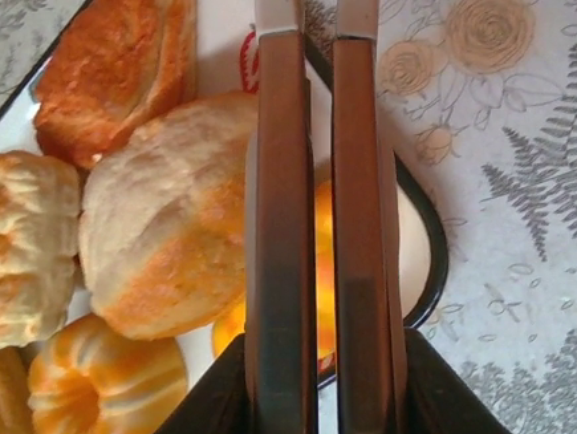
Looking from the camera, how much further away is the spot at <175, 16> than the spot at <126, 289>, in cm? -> 4.5 centimeters.
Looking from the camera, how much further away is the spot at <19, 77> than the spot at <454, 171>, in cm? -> 13.7 centimeters.
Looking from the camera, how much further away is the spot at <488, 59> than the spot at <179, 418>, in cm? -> 16.1 centimeters.
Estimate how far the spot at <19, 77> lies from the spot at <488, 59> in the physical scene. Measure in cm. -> 32.3 centimeters.
